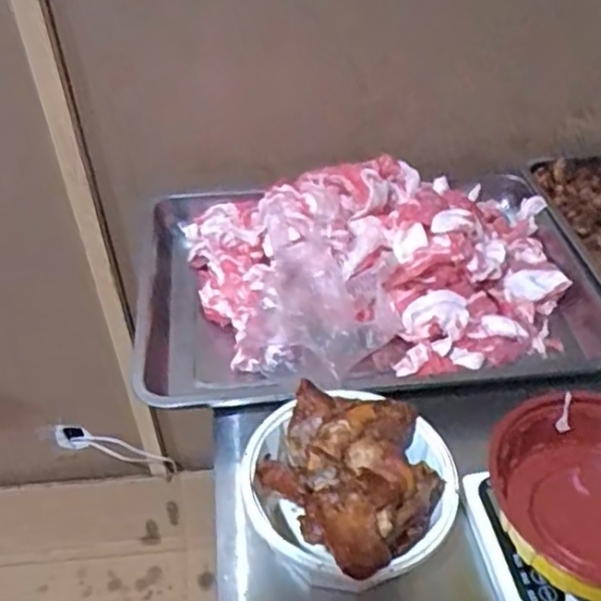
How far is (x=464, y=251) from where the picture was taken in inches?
28.53

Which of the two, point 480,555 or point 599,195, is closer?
point 480,555

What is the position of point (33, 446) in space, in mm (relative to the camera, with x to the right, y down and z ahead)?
(-528, 289, 1358)

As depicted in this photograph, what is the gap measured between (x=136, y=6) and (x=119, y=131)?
27.9 centimetres

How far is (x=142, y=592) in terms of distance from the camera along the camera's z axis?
1.38 meters

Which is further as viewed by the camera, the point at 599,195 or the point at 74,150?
the point at 599,195

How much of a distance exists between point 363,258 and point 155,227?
0.34 m

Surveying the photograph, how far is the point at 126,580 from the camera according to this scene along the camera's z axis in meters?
1.38

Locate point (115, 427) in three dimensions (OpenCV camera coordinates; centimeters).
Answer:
(-36.0, 24.8, 134.3)

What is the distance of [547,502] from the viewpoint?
580 mm

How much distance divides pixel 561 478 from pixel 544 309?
25.4 centimetres

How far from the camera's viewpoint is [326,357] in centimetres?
63.7

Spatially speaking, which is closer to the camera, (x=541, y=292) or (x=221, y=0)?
(x=221, y=0)

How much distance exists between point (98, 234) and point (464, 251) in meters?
0.48

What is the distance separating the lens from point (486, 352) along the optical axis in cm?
74.1

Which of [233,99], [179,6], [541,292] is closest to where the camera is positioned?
[179,6]

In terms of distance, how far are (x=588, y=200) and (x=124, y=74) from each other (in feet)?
1.86

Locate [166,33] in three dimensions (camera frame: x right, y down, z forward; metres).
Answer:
(-0.101, -0.201, 0.523)

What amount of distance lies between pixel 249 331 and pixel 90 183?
0.930 feet

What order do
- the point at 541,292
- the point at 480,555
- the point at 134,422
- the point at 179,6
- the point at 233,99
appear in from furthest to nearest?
the point at 134,422 > the point at 541,292 > the point at 233,99 > the point at 480,555 > the point at 179,6

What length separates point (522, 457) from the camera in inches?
23.42

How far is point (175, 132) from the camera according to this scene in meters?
0.75

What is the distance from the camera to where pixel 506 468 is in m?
0.60
